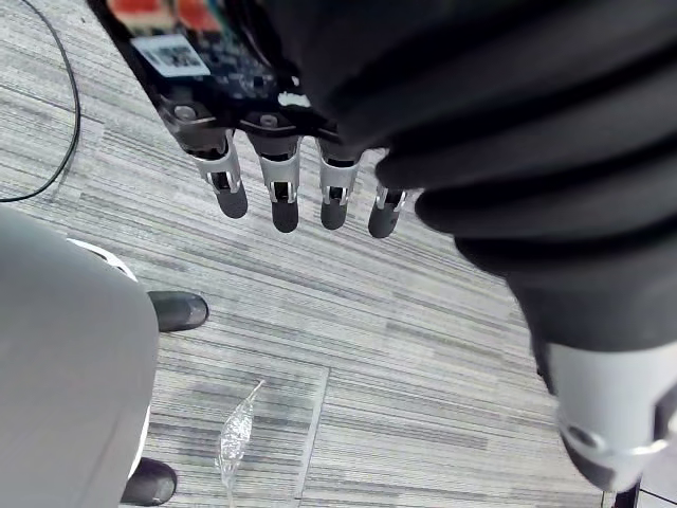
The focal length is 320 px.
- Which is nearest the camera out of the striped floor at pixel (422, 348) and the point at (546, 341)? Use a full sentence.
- In the depth comparison of the striped floor at pixel (422, 348) and the point at (546, 341), the closer one is the point at (546, 341).
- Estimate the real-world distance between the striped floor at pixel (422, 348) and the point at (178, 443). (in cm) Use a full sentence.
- Between the striped floor at pixel (422, 348) and the point at (178, 443), the distance is 50.2 cm.
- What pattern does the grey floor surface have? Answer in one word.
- Striped
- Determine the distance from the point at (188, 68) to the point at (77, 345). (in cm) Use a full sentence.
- The point at (77, 345) lies at a distance from the point at (188, 68) of about 13.7 cm.
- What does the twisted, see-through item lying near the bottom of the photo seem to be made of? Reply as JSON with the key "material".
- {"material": "plastic"}
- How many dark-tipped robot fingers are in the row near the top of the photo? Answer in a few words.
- Four fingers
